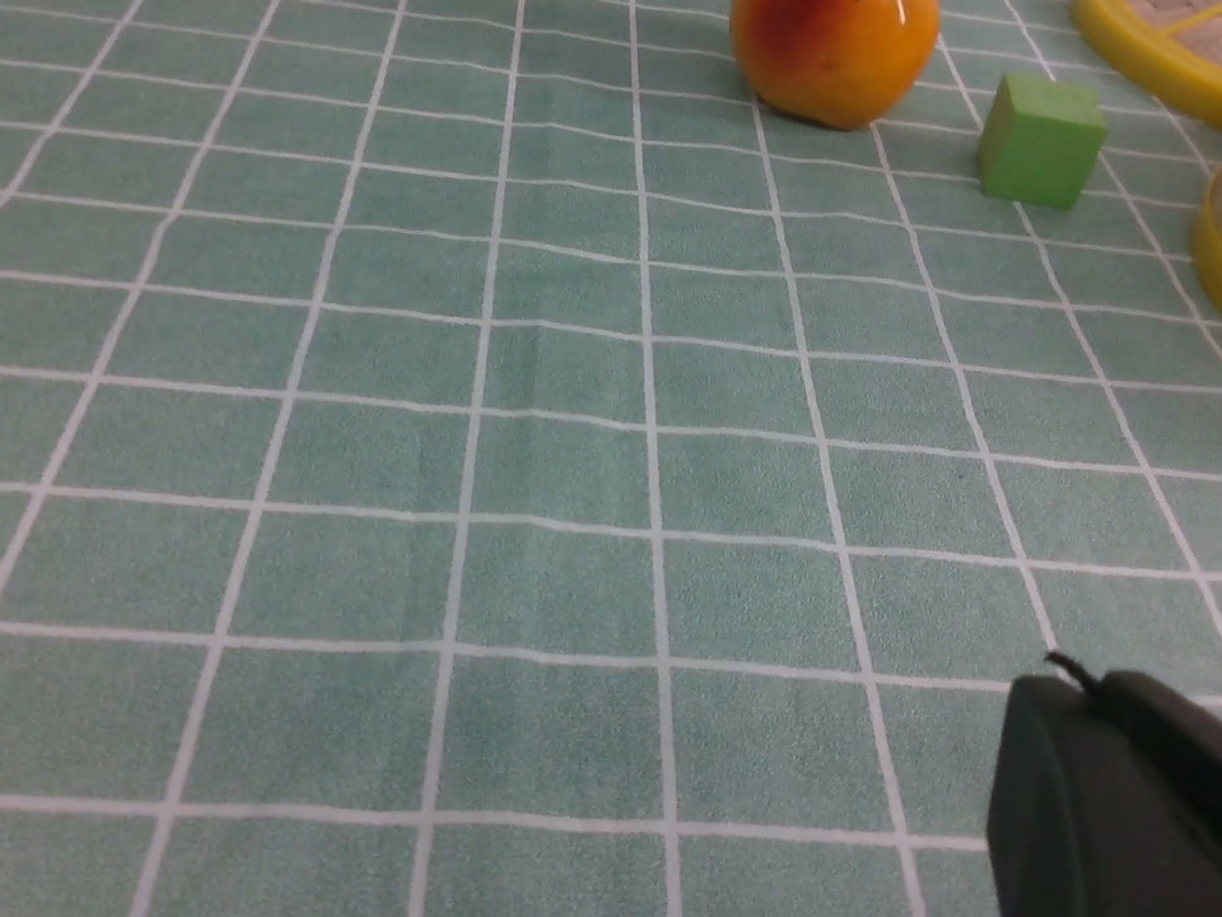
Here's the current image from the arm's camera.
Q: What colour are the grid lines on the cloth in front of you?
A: The grid lines are white.
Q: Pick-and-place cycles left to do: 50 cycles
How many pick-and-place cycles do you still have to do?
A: 50 cycles
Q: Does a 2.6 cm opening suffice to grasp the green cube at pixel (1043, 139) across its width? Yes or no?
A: No.
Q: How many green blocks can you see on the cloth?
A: There is one green block.
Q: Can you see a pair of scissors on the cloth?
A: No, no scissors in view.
